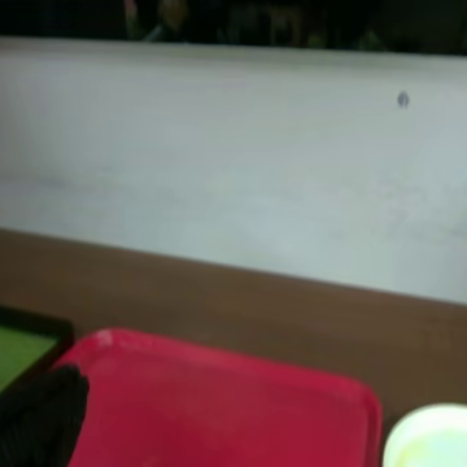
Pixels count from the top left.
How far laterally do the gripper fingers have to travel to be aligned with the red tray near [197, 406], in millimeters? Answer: Something like 104 millimeters to the left.
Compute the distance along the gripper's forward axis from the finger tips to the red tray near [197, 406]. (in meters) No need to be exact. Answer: Roughly 0.29 meters.
